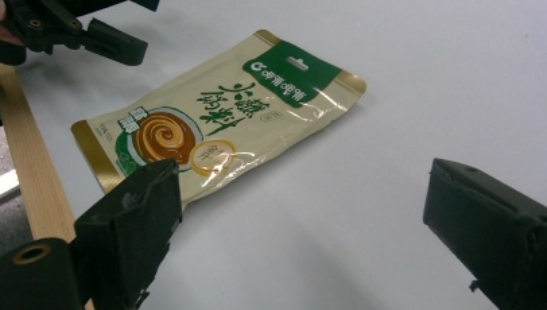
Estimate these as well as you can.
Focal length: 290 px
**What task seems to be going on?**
Probably picking up a food pouch

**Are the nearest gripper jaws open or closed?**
The nearest gripper jaws are open.

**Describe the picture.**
A beige, green and gold food pouch with Chinese writing lies on a white surface, with black gripper jaws in the foreground and another black gripper-like device at the upper left.

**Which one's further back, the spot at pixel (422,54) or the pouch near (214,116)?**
spot at pixel (422,54)

